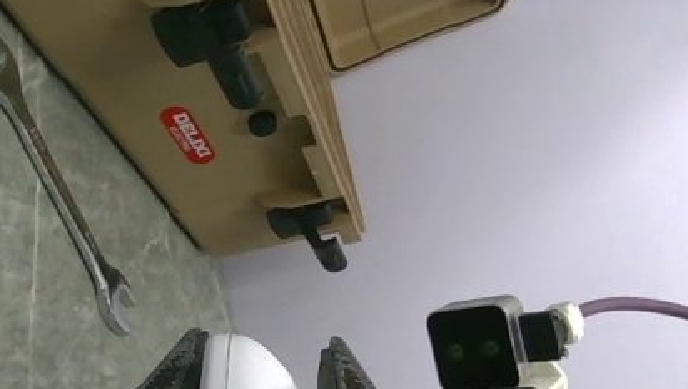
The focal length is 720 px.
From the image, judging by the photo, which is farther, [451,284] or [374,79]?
[374,79]

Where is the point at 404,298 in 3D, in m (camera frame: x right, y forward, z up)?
(0.070, 0.840, -0.122)

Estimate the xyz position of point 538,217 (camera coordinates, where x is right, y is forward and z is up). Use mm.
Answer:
(222, 844, -29)

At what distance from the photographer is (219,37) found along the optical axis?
476 mm

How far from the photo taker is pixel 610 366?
2.677 ft

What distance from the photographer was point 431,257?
84.6 centimetres

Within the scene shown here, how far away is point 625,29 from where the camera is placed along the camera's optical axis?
0.875 metres

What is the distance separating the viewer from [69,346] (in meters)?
0.436

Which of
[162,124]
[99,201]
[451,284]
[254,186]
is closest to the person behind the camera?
[99,201]

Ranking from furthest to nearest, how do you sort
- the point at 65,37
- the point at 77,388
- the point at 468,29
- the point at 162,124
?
1. the point at 468,29
2. the point at 162,124
3. the point at 65,37
4. the point at 77,388

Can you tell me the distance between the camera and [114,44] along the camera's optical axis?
1.669ft

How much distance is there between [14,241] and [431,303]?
0.527 m

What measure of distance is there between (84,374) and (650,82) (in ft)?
2.321

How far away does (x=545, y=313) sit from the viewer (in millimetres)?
336

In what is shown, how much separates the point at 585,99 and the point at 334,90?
294 millimetres

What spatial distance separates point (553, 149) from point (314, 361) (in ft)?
1.219

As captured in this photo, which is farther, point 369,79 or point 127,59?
point 369,79

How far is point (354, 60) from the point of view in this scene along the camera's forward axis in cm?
90.0

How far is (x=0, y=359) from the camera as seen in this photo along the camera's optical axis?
0.361 meters

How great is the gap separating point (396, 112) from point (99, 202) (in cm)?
43.7

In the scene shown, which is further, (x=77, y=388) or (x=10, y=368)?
(x=77, y=388)

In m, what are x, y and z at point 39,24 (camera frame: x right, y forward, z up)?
(-0.206, 0.486, 0.114)

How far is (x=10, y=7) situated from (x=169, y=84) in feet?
0.406
